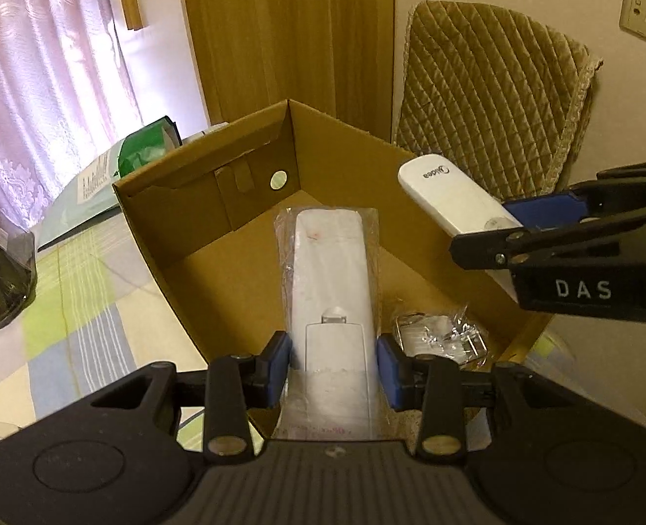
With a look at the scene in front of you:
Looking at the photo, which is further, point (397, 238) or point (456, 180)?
point (397, 238)

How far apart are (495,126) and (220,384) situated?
27.90 inches

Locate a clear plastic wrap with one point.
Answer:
(331, 272)

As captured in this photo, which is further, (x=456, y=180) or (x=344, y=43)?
(x=344, y=43)

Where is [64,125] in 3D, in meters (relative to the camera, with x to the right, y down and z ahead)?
(-0.960, -0.493, 1.031)

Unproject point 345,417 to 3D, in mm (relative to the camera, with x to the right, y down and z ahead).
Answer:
(8, 59, 131)

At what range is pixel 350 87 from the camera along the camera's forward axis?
78.5cm

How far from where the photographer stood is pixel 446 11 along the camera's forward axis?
575mm

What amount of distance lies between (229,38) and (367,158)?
1.367 ft

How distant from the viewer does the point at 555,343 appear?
0.288m

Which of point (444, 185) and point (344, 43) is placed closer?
point (444, 185)

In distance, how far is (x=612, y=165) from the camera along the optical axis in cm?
51.7

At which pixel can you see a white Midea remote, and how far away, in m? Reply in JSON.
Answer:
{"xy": [446, 193], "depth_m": 0.195}

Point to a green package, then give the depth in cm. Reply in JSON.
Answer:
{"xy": [142, 149], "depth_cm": 45.7}

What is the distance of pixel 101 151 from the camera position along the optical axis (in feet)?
3.903

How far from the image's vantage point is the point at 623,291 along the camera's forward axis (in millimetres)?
77

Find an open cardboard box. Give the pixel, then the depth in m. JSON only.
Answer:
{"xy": [196, 174], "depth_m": 0.348}

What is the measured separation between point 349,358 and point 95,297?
14.19 inches

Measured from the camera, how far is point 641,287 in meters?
0.071

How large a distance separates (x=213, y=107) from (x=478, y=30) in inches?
20.55

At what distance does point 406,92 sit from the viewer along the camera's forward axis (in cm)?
74.8
